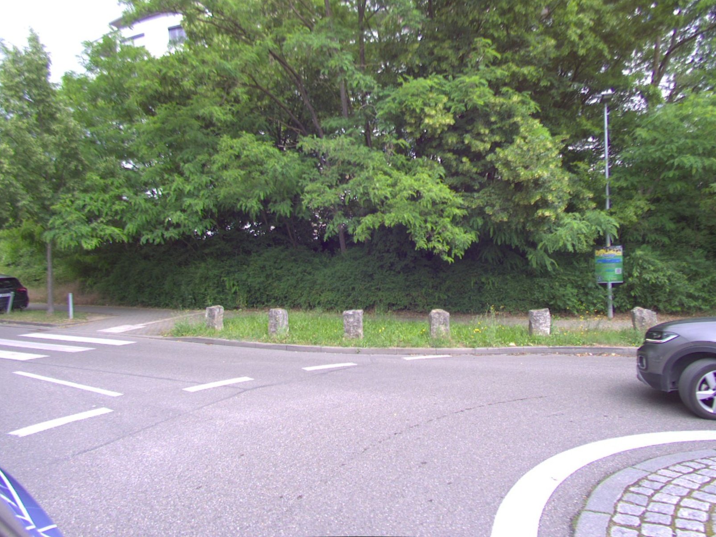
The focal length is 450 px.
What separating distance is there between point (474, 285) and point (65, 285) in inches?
744

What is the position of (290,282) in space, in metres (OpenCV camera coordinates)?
(-2.26, 0.44, 14.98)

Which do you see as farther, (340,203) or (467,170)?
(340,203)

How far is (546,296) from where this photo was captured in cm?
1246

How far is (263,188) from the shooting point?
12.4 m

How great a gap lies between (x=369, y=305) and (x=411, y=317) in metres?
1.43

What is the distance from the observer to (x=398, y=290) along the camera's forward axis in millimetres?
13707

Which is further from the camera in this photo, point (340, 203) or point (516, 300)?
point (516, 300)

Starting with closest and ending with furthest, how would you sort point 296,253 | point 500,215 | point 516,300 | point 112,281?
point 500,215, point 516,300, point 296,253, point 112,281

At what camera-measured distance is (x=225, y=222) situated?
17575 millimetres

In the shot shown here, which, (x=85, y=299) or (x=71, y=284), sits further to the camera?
(x=71, y=284)

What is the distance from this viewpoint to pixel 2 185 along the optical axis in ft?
41.8

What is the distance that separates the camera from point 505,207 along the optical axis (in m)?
10.9

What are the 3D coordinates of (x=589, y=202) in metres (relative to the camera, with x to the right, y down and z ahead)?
(6.30, -1.74, 12.04)

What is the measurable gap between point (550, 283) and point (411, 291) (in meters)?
3.97

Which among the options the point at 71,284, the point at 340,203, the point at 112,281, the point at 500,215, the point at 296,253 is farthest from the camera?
the point at 71,284

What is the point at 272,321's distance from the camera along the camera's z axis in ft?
39.3

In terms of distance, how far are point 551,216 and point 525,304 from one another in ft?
11.8

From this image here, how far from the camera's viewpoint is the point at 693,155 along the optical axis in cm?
1138

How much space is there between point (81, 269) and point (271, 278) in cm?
1050

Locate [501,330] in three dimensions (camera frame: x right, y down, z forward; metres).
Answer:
(3.24, 1.35, 10.01)

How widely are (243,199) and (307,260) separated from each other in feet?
9.53

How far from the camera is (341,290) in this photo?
14.3 meters
